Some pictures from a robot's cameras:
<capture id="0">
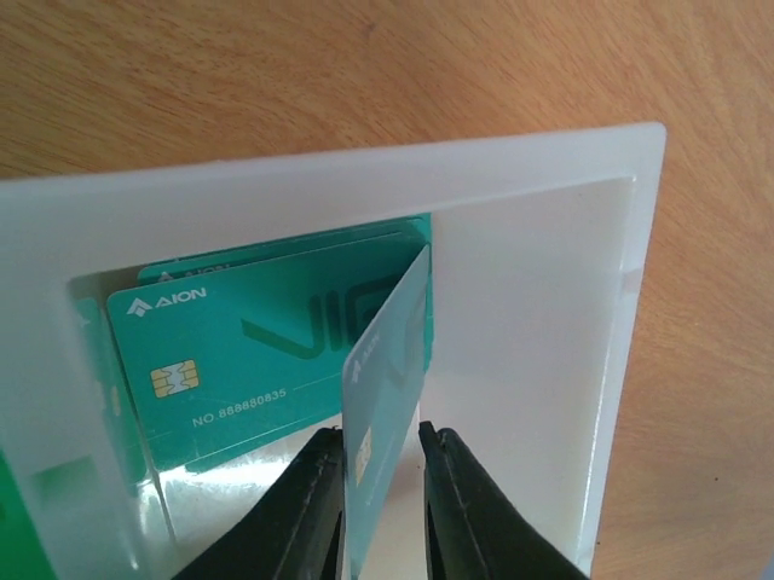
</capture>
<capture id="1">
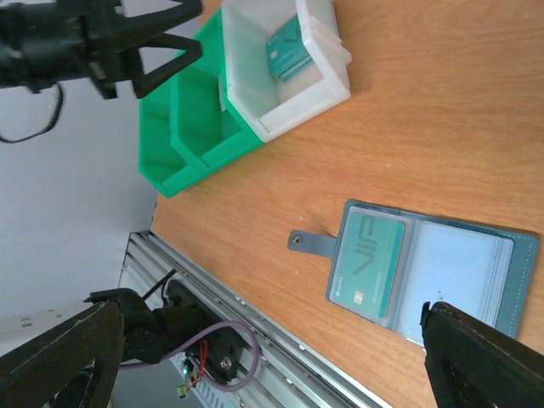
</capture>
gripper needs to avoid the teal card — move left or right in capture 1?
left
